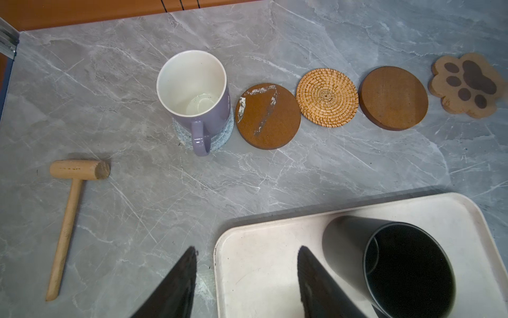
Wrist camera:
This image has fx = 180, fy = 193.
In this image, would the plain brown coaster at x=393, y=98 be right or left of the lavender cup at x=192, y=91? Right
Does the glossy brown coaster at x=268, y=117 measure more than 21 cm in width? No
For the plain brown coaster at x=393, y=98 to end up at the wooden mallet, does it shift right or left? Left
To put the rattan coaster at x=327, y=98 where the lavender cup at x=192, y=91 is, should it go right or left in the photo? Left
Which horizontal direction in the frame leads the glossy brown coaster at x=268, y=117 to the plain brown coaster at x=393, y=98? Right
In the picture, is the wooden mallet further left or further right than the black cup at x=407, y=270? Left
